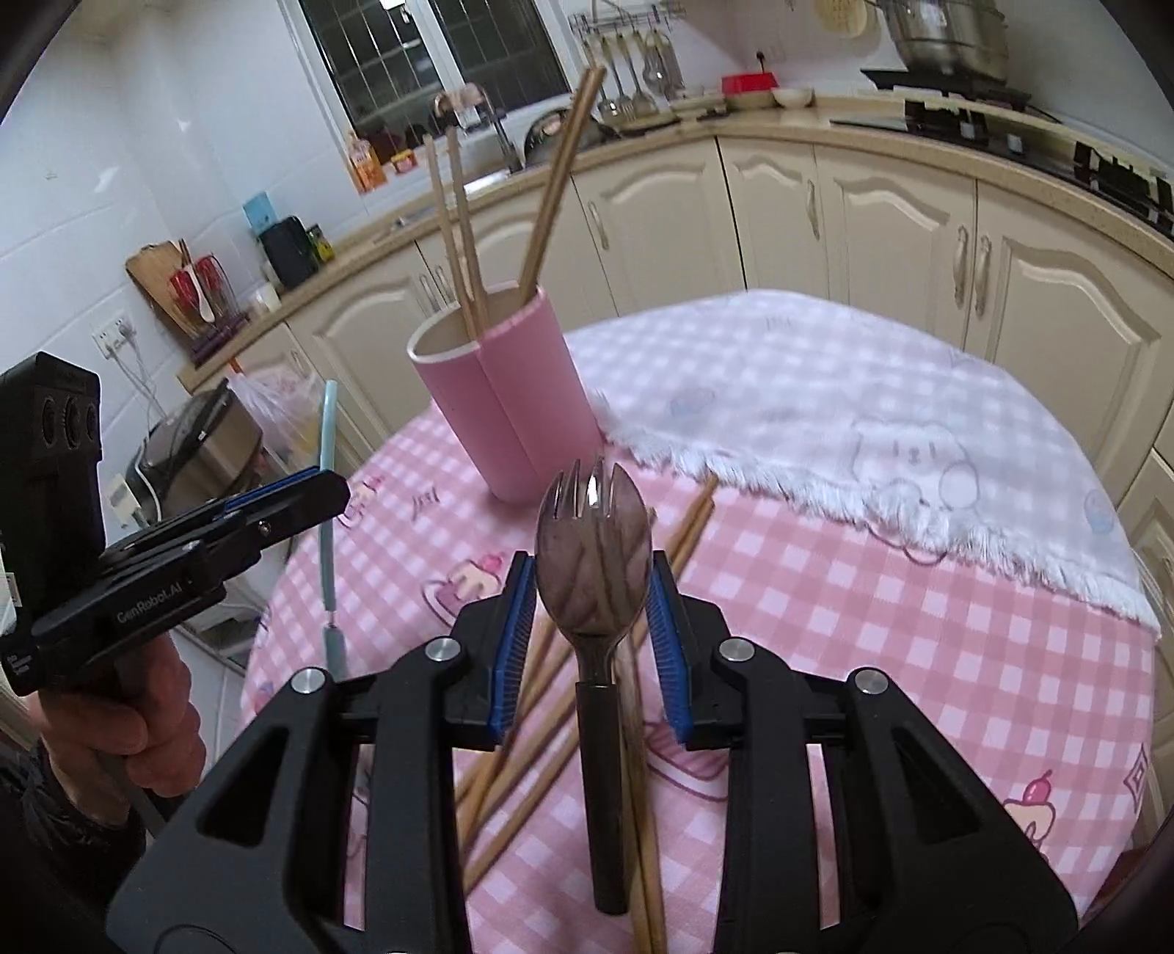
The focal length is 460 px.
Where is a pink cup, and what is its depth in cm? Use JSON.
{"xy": [507, 392], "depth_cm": 21.7}
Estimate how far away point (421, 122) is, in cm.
126.6
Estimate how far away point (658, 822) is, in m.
0.126
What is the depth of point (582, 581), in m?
0.106
